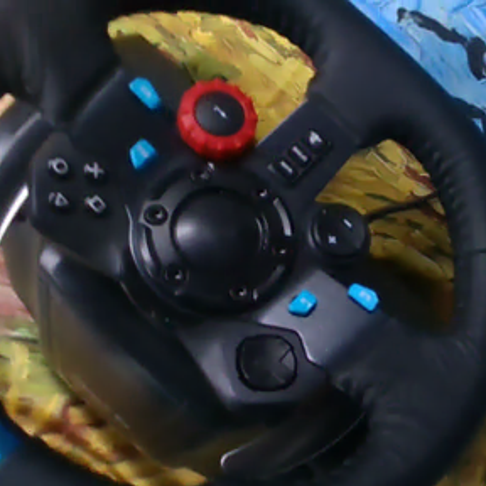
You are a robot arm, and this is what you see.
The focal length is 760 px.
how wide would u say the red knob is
34 millimeters
